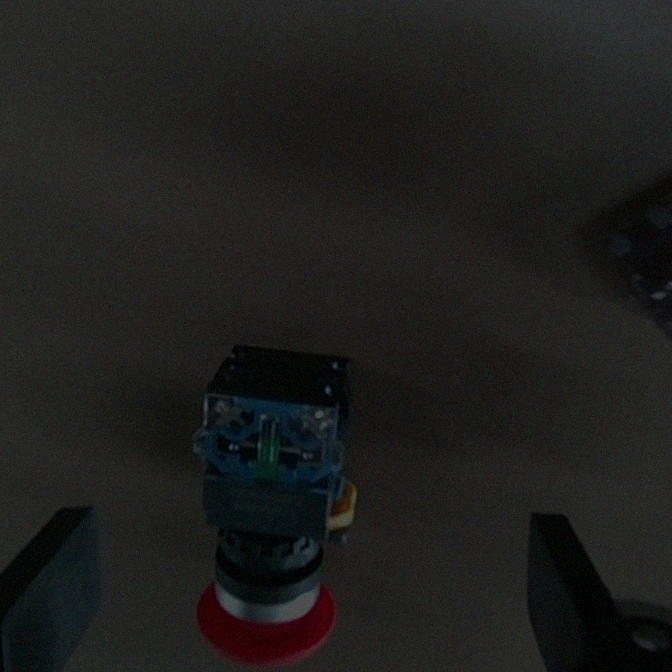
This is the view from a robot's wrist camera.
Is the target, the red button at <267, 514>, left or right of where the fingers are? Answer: left
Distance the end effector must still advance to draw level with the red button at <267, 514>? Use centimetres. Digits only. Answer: 1.9
